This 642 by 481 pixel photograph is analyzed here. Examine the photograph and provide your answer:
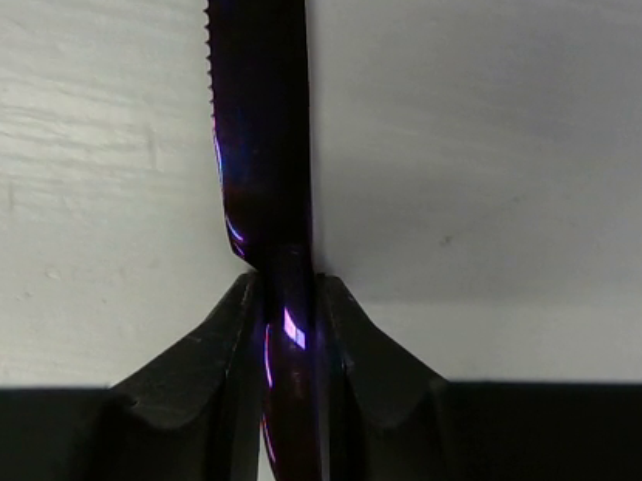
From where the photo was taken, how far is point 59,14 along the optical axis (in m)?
0.11

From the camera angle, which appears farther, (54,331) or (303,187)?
(54,331)

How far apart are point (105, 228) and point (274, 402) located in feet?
0.19

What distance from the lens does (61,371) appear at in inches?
6.40

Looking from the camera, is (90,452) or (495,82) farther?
(495,82)

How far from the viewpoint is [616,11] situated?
11.5 centimetres

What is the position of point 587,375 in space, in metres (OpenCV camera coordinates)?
(0.070, 0.035, 0.166)

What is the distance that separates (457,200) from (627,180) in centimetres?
3.7

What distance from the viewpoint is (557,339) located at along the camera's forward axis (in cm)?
15.9

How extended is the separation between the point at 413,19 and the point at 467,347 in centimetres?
8.5

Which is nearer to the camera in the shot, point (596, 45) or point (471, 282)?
point (596, 45)

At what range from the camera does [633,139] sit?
0.13 metres

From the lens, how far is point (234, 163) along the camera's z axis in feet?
0.41

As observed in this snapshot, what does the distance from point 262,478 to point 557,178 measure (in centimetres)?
12.2

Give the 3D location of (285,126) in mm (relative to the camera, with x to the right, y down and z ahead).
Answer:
(-7, -23, 120)

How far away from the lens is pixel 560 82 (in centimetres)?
12.2

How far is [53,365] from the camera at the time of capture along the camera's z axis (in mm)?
162

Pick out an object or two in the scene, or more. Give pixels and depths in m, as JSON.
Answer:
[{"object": "dark blue serrated knife", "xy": [256, 20], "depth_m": 0.109}]
